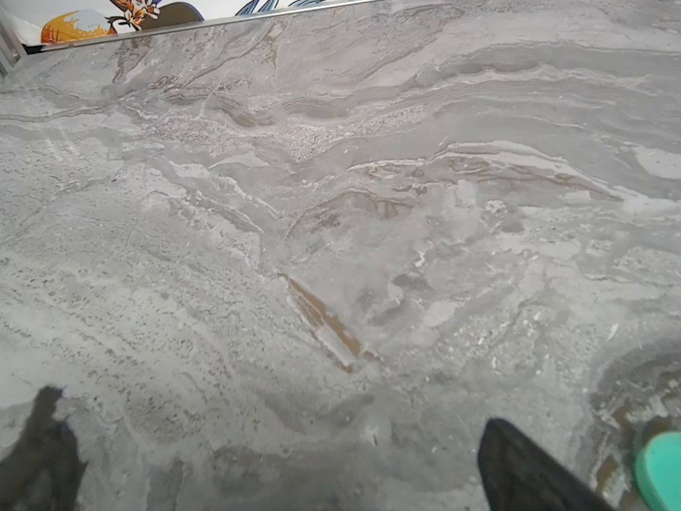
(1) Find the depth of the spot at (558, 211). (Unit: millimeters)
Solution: The camera is 218mm from the spot at (558, 211).
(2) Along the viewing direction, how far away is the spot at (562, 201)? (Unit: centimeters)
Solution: 22.2cm from the camera.
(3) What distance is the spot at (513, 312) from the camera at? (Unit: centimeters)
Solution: Around 18.9cm.
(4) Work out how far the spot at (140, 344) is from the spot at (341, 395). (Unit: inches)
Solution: Somewhere around 3.6in.
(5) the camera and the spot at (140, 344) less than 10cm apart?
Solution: no
